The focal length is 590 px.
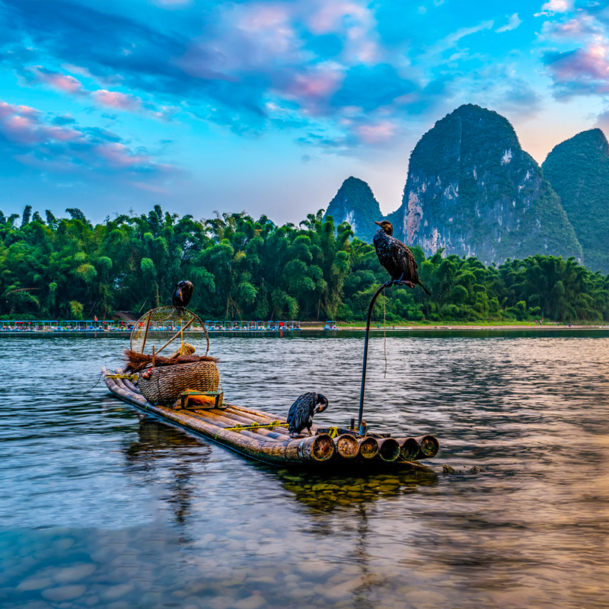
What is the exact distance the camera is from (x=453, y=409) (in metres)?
14.4

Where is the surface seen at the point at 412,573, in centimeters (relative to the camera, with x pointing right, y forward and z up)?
(92, 502, -228)

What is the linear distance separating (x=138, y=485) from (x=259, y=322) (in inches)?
2254

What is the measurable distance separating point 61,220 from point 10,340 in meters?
24.7

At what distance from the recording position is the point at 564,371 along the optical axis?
2322cm

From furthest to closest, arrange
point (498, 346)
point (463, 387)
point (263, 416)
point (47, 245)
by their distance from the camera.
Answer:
point (47, 245), point (498, 346), point (463, 387), point (263, 416)

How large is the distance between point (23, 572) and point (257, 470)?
3.62 meters

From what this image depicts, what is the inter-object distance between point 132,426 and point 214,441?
2472 mm

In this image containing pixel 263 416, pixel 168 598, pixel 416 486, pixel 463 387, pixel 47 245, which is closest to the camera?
pixel 168 598

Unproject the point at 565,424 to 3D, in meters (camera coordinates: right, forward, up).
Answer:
(5.41, 12.23, -2.48)

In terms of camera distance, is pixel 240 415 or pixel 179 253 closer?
pixel 240 415

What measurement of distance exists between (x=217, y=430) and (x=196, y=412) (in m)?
1.80

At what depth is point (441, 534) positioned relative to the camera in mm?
5910

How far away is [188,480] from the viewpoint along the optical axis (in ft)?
25.5

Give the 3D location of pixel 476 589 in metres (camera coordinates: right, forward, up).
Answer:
(1.38, 4.73, -2.28)

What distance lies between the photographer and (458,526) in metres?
6.14

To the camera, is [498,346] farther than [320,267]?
No

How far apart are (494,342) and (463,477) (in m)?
38.6

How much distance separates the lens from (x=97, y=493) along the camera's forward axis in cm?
725

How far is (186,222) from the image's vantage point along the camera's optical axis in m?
66.7

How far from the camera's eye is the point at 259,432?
918 cm

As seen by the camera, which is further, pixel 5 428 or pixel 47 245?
pixel 47 245

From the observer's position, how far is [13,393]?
1636cm
